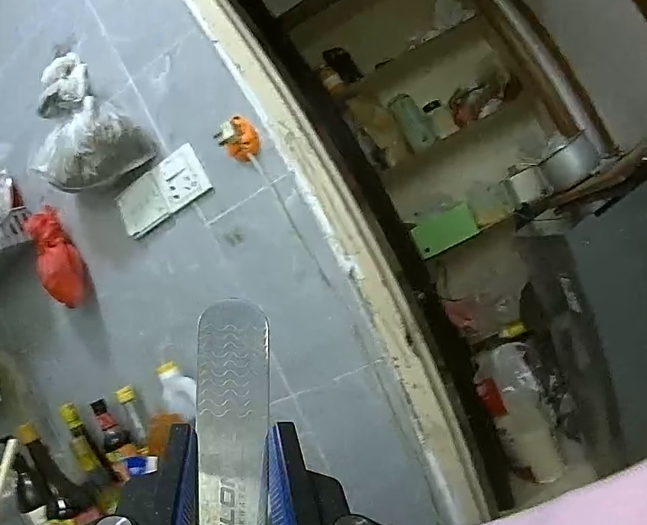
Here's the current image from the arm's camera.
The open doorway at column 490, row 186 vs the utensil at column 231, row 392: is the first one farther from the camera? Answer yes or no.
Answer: yes
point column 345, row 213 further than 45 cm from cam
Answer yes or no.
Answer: yes
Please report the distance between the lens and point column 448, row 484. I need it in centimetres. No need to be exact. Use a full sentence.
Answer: Measured from the camera, point column 448, row 484 is 67 cm away.
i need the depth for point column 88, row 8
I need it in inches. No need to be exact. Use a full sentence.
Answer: Point column 88, row 8 has a depth from the camera of 29 in.
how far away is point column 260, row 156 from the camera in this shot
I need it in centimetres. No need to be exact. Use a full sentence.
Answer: The distance from the camera to point column 260, row 156 is 69 cm.
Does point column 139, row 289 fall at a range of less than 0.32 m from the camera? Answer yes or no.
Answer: no
